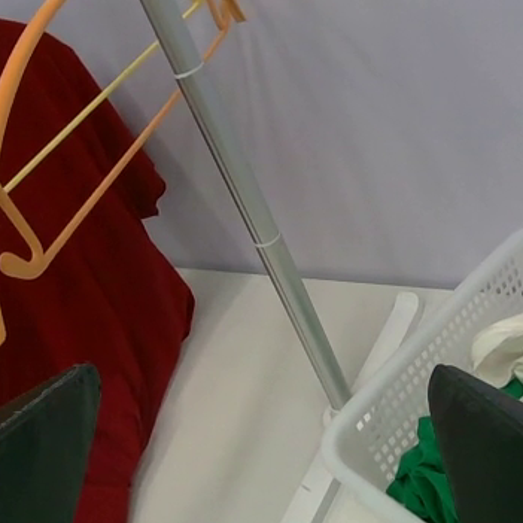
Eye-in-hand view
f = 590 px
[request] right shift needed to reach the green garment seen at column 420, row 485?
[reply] Yes
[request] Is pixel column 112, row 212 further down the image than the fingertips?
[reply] No
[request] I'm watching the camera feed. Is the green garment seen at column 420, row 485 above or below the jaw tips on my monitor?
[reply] Below
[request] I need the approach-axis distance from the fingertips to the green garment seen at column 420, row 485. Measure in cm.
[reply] About 9.6 cm
